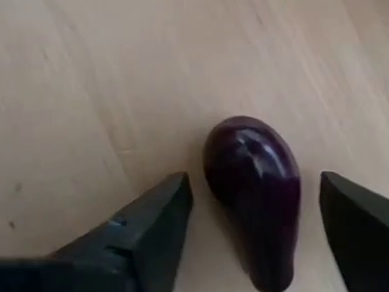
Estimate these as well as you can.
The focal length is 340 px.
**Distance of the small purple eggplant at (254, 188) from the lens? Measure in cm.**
about 9.2 centimeters

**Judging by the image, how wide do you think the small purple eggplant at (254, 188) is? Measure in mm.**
about 23 millimeters

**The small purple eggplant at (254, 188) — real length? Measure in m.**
about 0.049 meters

